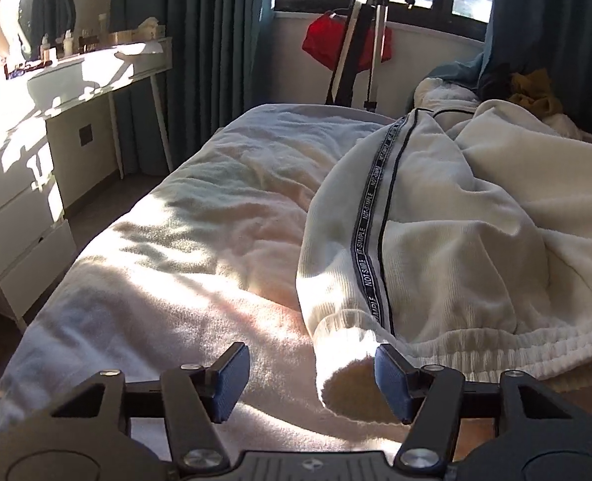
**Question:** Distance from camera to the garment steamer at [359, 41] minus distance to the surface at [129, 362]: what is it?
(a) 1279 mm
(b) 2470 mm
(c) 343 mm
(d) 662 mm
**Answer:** (d) 662 mm

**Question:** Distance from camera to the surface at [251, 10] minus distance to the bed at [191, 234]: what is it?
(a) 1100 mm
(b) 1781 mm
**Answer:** (a) 1100 mm

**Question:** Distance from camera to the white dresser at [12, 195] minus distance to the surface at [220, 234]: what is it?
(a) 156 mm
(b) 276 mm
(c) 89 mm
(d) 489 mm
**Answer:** (d) 489 mm

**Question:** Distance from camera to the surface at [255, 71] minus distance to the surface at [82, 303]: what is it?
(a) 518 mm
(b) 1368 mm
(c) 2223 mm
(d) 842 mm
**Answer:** (b) 1368 mm

